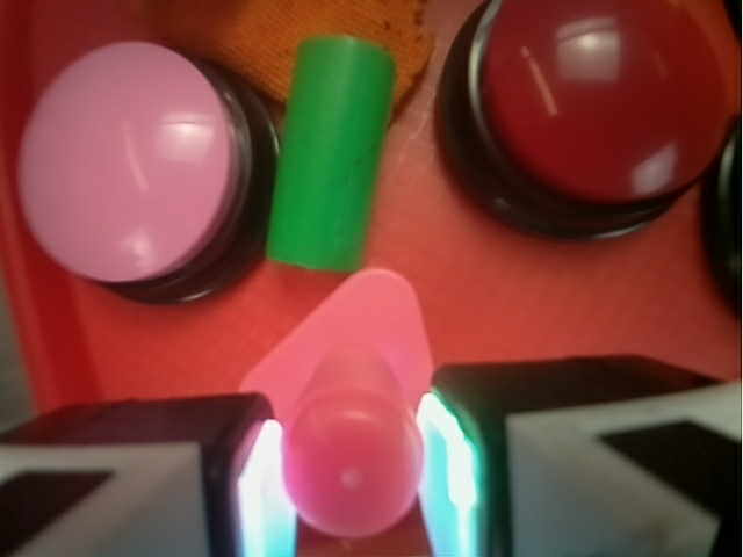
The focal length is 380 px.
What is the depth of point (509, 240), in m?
0.138
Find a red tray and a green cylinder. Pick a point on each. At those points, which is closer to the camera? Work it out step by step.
Red tray: at (506, 295), depth: about 13.8 cm
Green cylinder: at (339, 107), depth: about 11.2 cm
Depths: 11.2 < 13.8
Answer: green cylinder
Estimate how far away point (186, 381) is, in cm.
14.6
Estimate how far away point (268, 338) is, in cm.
14.3
